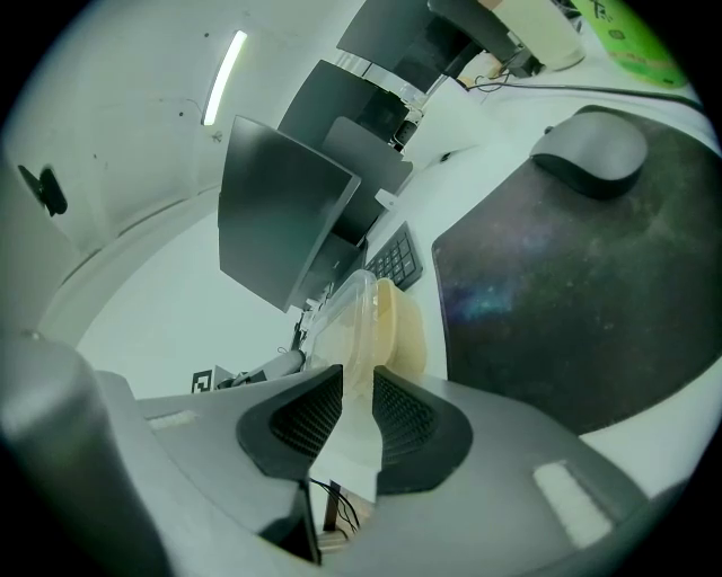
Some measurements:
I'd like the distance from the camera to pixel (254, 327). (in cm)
Pixel (254, 327) sits about 132.0 cm away.
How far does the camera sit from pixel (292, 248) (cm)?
Maybe 40.5 cm.
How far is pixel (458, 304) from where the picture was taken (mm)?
Somewhere near 130 mm.
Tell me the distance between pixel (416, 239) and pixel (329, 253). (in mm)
That's roughly 302 mm.
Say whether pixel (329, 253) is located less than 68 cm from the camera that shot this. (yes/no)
yes
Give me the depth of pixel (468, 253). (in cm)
Somewhere near 14.2 cm.
